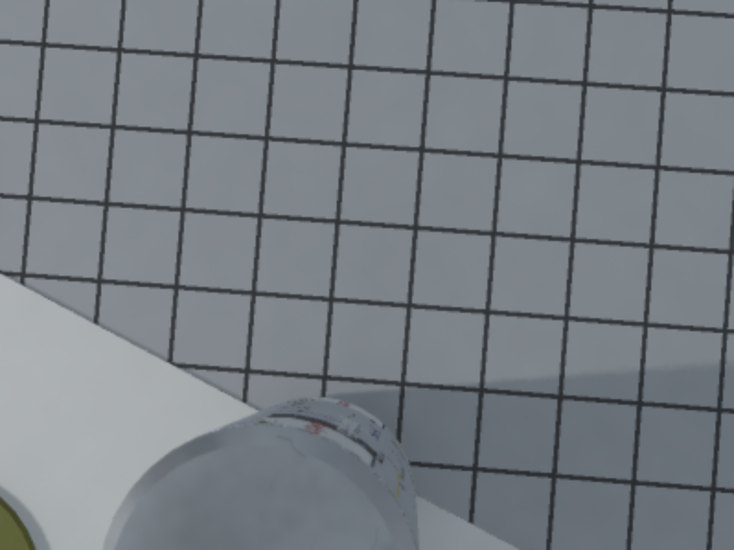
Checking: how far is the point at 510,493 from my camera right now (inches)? 10.2 inches
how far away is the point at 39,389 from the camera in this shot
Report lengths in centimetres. 27.1 centimetres
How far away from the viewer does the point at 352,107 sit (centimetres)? 27.8 centimetres
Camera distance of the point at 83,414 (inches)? 10.6 inches
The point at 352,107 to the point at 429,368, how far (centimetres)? 10.4 centimetres
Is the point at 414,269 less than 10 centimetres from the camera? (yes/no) no
